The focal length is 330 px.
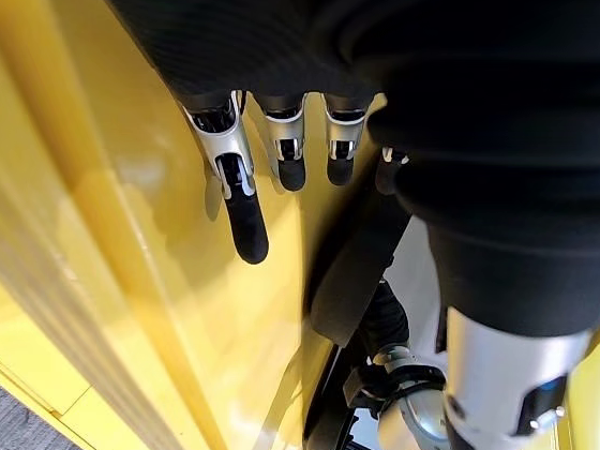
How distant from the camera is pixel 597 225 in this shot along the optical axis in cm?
4.3

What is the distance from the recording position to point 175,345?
0.129m

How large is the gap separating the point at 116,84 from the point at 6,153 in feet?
0.089

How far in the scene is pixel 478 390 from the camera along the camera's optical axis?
0.067 metres

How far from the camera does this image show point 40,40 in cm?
6.9

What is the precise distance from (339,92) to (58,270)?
0.298 feet

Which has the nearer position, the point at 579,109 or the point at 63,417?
the point at 579,109

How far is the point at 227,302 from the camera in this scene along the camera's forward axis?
6.54 inches

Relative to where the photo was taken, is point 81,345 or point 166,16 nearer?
point 166,16

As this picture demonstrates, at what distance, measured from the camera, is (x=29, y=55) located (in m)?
0.070

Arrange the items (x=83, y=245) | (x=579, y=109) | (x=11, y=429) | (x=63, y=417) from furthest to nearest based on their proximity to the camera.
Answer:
(x=11, y=429) → (x=63, y=417) → (x=83, y=245) → (x=579, y=109)

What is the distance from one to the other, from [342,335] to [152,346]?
154 millimetres

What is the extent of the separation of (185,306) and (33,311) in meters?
0.046

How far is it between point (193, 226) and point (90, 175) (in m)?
0.041

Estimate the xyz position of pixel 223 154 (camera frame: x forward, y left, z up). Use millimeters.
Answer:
(109, 24, 22)

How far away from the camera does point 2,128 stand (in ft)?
0.237

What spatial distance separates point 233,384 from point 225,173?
148mm

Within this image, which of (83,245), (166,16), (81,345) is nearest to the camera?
(166,16)

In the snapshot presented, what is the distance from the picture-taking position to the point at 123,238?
0.097 metres

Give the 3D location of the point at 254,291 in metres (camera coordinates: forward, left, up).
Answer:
(0.195, 0.027, -0.040)

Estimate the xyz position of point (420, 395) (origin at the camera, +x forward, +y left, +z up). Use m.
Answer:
(0.284, -0.107, -0.152)

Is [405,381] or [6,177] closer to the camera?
[6,177]

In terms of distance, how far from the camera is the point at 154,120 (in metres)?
0.093
